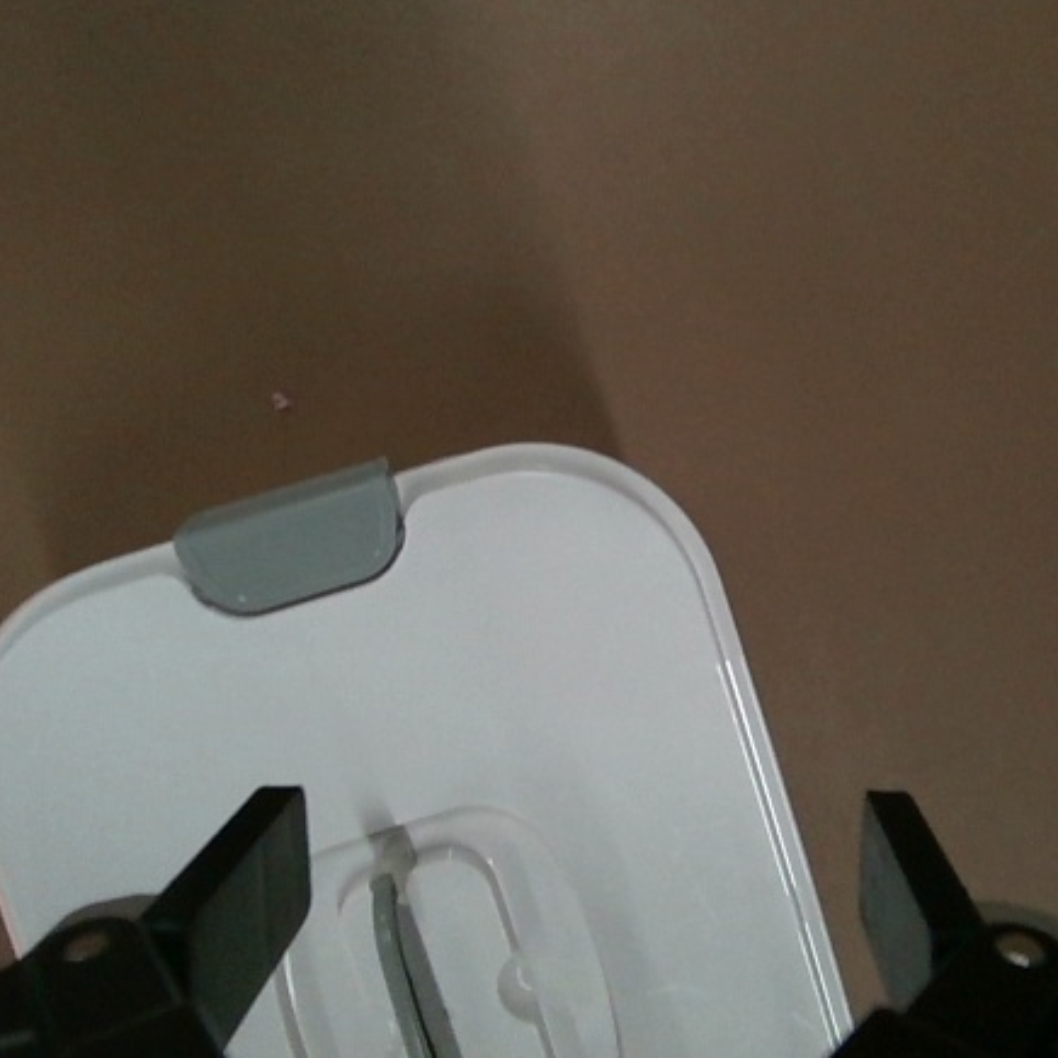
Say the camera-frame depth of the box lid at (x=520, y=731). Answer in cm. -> 28.3 centimetres.
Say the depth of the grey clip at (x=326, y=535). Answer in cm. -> 27.0 centimetres.
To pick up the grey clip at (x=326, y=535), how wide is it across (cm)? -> 3.2 centimetres.
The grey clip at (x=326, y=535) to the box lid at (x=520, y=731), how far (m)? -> 0.082 metres.
